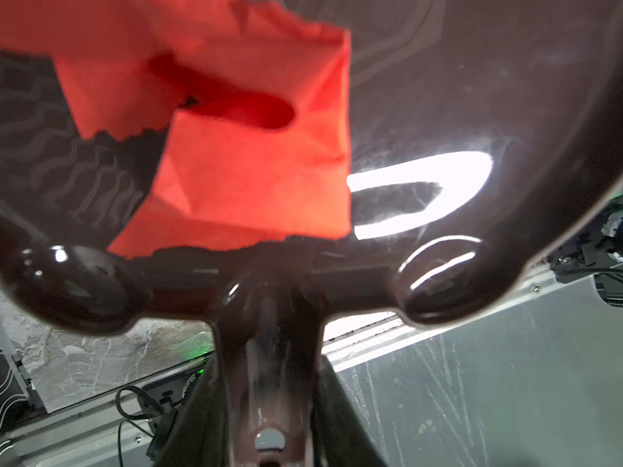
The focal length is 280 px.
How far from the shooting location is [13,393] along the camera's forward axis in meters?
0.386

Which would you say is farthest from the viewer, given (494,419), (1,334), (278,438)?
(494,419)

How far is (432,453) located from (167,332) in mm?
436

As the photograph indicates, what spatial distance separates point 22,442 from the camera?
0.371 metres

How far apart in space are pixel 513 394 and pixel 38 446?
0.710 m

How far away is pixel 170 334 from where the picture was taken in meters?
0.379

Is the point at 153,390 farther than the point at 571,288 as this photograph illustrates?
No

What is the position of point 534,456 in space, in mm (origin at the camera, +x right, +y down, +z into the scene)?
(335, 316, 497)

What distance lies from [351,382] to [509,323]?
0.789ft

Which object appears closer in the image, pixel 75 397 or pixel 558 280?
pixel 75 397

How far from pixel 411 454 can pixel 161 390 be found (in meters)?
0.387

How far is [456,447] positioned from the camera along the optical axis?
475 millimetres

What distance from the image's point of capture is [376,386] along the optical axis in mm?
436

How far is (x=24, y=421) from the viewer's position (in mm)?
375

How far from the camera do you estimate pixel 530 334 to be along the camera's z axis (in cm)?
45.8

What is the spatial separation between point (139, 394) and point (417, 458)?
1.403 feet

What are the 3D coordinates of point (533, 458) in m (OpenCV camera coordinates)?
(0.332, 0.319, 0.498)

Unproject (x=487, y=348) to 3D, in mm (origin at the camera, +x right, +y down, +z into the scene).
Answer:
(251, 155, 453)

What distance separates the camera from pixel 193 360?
0.391 m

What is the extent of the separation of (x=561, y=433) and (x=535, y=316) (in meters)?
0.184

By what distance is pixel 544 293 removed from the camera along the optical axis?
1.476 ft

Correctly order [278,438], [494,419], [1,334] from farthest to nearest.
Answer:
[494,419] → [1,334] → [278,438]
